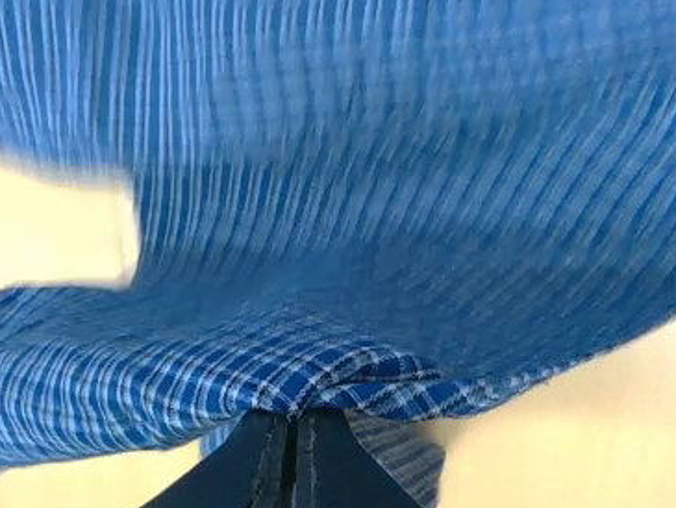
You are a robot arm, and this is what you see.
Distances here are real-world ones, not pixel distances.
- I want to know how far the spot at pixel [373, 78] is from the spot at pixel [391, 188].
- Estimated: 37 mm.
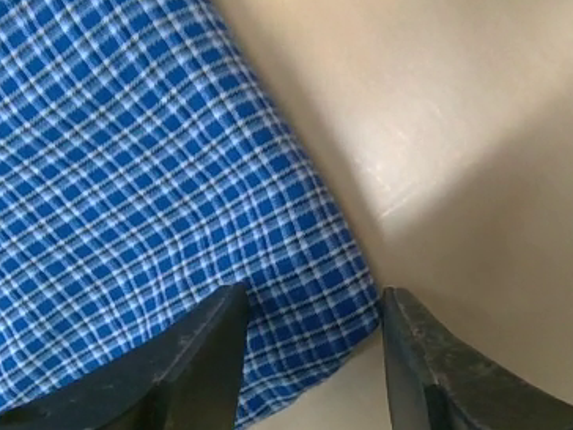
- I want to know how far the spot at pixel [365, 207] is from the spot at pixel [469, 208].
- Estimated: 25 mm.
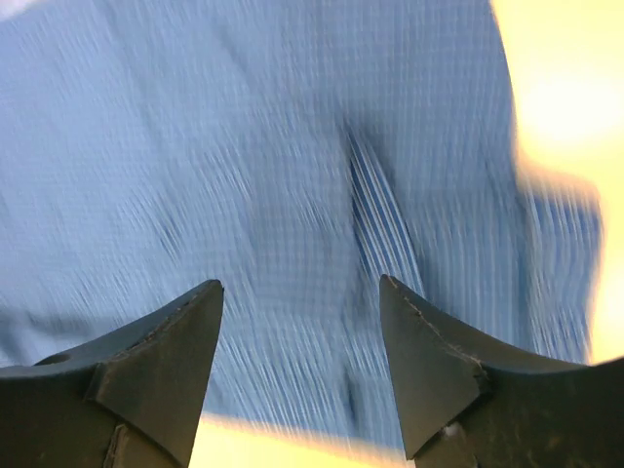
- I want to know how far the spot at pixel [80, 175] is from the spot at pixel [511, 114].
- Estimated: 358 mm.
